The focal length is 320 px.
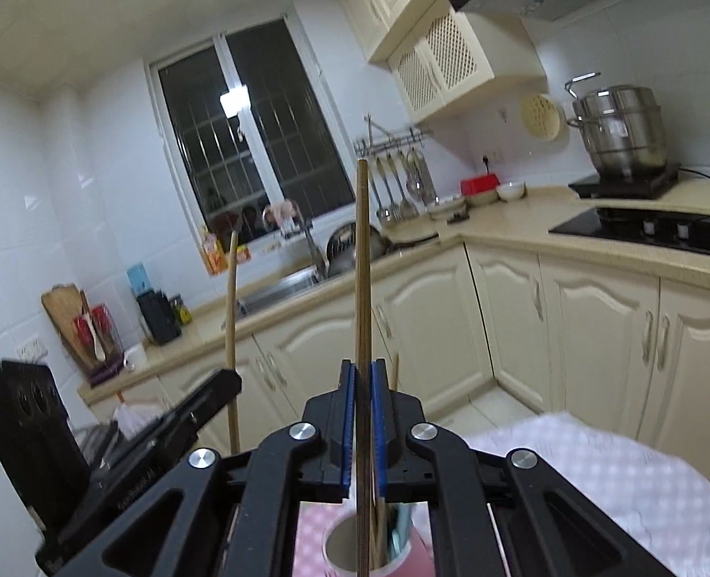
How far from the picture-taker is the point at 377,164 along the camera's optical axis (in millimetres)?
1636

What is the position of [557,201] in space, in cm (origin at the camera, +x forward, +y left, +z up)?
(112.1, -84.4, 36.6)

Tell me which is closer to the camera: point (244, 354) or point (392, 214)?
point (244, 354)

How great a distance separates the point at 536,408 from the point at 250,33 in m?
2.44

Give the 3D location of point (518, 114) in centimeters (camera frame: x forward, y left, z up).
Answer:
(122.4, -76.6, 82.8)

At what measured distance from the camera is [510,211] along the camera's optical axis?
1.25 meters

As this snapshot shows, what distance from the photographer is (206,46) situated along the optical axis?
4.428ft

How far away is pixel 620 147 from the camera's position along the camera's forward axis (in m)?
0.56

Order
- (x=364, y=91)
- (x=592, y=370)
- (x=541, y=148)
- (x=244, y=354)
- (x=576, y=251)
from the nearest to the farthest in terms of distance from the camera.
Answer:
(x=576, y=251)
(x=592, y=370)
(x=244, y=354)
(x=541, y=148)
(x=364, y=91)

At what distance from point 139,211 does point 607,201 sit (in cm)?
192.7

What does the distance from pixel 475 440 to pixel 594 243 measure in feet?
1.89

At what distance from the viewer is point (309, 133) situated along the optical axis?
5.311 feet

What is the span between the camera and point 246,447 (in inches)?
46.03

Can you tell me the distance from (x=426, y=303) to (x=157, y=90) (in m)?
1.86

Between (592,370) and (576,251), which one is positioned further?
(592,370)

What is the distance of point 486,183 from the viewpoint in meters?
1.54

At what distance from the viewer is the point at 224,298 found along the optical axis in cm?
159.0
